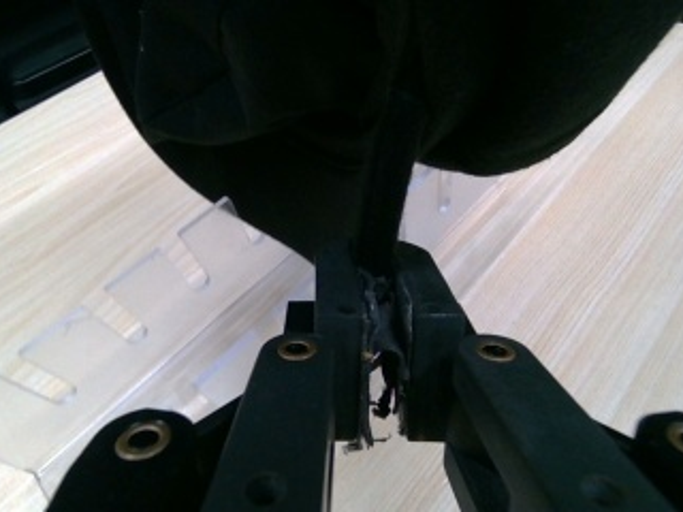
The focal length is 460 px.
Which one is less deep in the scene, the surface at [649, 184] or the surface at [581, 321]?
surface at [581, 321]

Estimate how far from the lens the surface at [654, 323] is. (Unit: m) Just the number.
0.234

How far is the surface at [654, 323] away from the surface at [649, 184], in m? Just the number.
0.103

The surface at [109, 361] is further than the surface at [551, 387] by how much, in m? Just the number.
0.142

Camera-wise, the surface at [26, 312] or the surface at [564, 402], which is closer?
surface at [564, 402]

Distance from the surface at [564, 402] to the surface at [109, 361], in m? Just the number.
0.201

